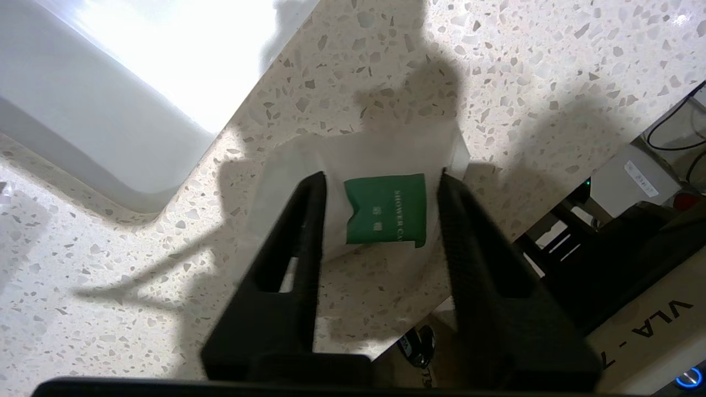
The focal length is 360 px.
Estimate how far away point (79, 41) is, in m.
0.211
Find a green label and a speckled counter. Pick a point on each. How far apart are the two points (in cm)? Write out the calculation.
Green label: pixel (386, 209), depth ≈ 12.6 cm
Speckled counter: pixel (496, 66), depth ≈ 13.0 cm
Difference across the image ≈ 6.6 cm
Depth difference = 13.0 − 12.6 = 0.4 cm
Straight-line distance = √(difference across the image² + depth difference²) = √(6.6² + 0.4²) = 6.6 cm
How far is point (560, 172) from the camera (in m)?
0.150
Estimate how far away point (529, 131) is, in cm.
14.1
